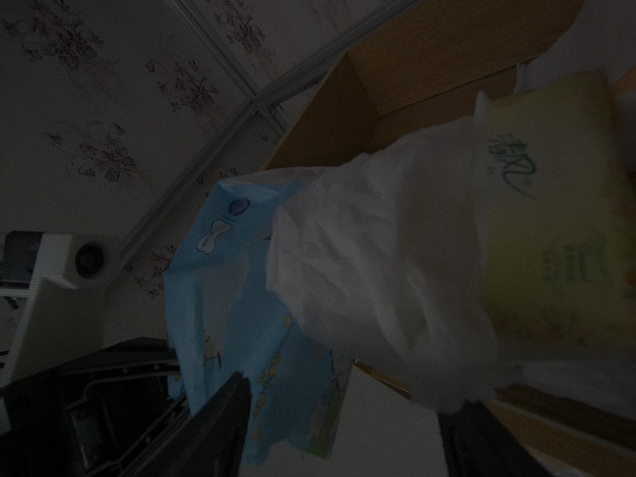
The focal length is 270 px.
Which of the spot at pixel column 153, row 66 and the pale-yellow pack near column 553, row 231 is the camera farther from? spot at pixel column 153, row 66
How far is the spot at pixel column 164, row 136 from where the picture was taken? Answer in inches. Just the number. 23.8
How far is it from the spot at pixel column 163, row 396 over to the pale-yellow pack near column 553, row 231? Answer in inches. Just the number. 7.8
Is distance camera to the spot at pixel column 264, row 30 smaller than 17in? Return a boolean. False
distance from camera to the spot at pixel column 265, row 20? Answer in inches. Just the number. 20.4
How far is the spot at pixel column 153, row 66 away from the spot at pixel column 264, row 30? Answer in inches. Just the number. 9.7
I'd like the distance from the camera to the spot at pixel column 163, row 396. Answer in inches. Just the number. 6.1
